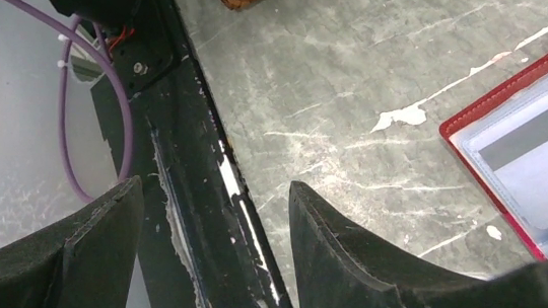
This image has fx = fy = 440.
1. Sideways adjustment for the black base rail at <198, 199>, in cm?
2.1cm left.
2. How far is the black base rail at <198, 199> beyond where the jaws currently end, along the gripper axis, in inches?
It's 4.3in.
